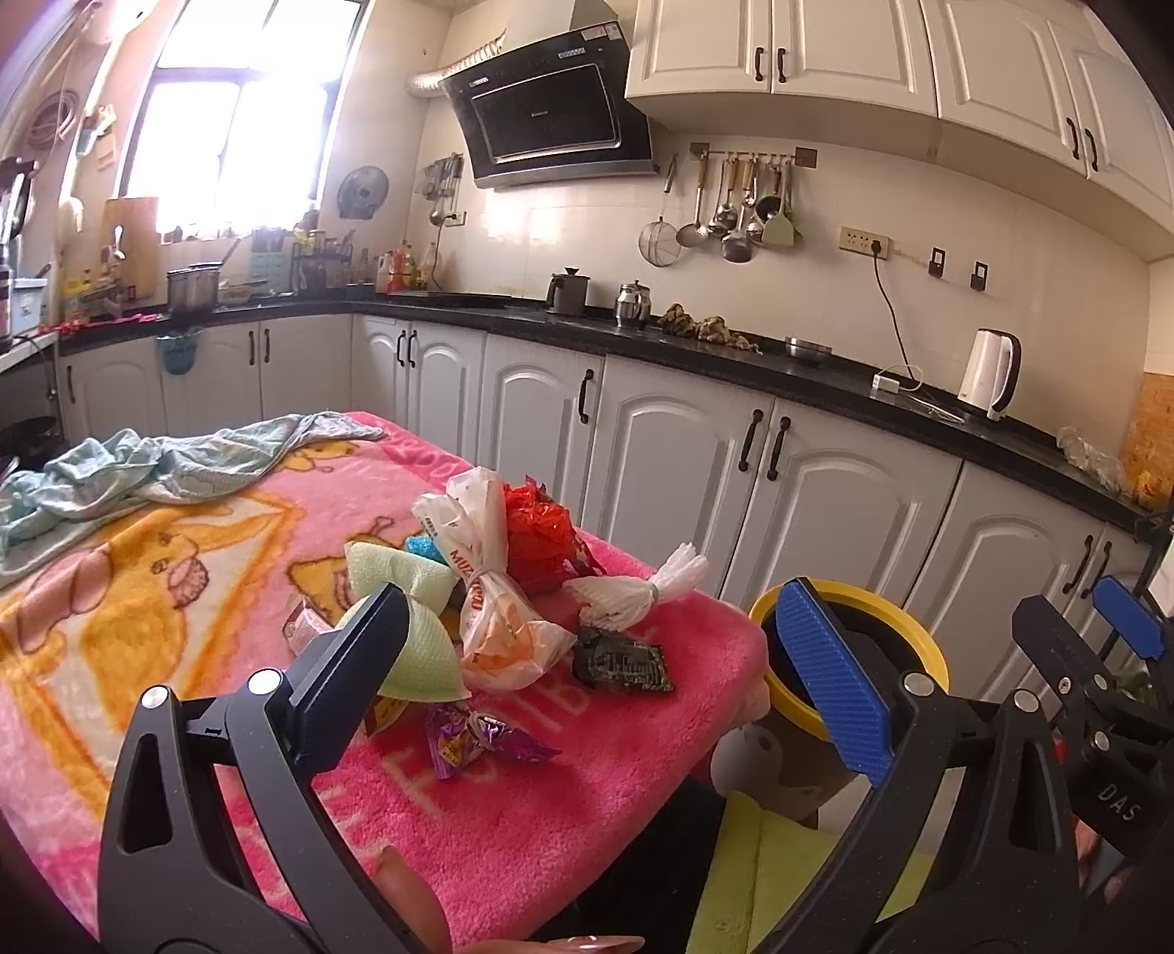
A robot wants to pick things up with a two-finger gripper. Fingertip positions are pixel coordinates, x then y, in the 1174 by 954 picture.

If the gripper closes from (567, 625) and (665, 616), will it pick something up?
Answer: Yes

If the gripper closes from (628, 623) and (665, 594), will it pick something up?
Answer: No

